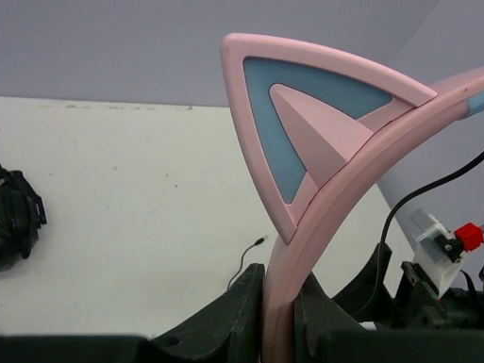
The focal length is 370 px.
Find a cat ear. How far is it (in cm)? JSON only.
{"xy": [308, 103], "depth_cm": 9.2}
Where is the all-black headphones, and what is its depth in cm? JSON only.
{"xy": [19, 209], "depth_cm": 47.8}
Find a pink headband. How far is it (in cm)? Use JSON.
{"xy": [319, 145], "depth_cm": 9.2}
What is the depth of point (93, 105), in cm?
69.9
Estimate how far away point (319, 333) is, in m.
0.078
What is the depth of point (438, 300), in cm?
33.1
